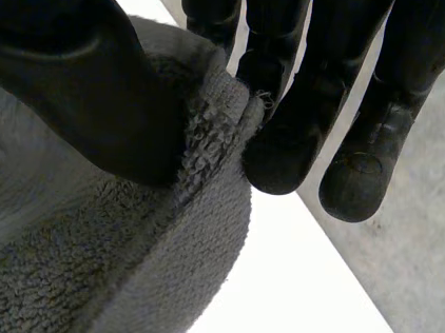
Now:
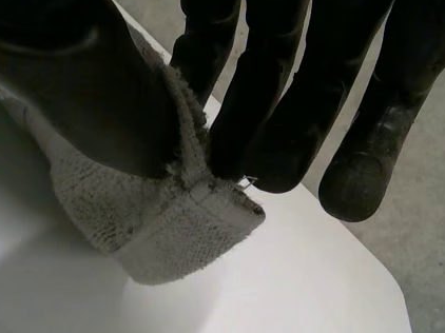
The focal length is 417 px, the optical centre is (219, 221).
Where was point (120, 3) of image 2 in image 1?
hidden
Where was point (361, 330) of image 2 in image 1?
out of view
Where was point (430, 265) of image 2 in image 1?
out of view
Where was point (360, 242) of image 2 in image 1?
out of view
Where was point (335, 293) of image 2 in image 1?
out of view
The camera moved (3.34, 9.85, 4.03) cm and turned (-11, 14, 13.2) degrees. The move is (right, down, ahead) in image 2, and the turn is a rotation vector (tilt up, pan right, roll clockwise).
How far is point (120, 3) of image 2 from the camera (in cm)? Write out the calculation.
Same point in image 1: hidden, so can't triangulate
Estimated depth ≈ 65.9 cm
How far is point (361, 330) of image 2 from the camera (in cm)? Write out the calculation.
Same point in image 1: out of view, so can't triangulate
Estimated depth ≈ 43.2 cm
